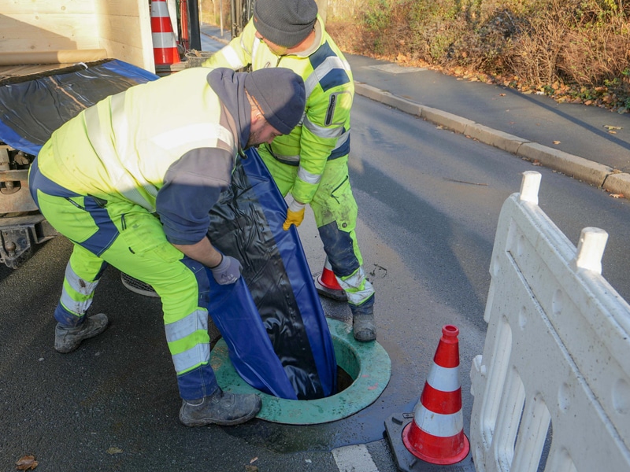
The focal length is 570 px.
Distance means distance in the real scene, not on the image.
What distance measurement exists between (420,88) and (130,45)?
8356mm

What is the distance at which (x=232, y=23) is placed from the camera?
742 centimetres

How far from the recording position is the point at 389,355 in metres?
3.18

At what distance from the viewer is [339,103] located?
114 inches

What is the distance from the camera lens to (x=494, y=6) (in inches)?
502

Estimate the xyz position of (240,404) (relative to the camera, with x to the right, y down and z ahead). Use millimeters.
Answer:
(-350, 792, 2643)

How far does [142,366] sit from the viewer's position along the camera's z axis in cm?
308

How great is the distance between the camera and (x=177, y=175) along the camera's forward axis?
2.12 m

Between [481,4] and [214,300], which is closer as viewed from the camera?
[214,300]

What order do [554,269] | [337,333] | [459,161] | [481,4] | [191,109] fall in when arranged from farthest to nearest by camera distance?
[481,4] → [459,161] → [337,333] → [191,109] → [554,269]

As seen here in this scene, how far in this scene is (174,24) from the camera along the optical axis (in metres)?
5.70

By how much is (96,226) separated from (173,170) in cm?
57

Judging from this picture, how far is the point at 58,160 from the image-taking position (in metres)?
2.36

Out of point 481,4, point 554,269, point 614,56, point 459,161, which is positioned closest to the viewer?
point 554,269

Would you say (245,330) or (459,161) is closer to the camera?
(245,330)

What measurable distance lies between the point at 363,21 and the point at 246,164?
1811 cm

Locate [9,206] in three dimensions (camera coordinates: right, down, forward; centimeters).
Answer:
(-172, -17, 315)

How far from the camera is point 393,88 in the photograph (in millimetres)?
11964

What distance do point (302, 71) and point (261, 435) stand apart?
5.86 feet

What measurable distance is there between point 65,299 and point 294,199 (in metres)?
1.39

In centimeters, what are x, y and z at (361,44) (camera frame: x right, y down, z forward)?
(149, -630, 1923)

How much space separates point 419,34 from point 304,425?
47.6 ft

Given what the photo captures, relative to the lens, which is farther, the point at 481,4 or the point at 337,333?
the point at 481,4
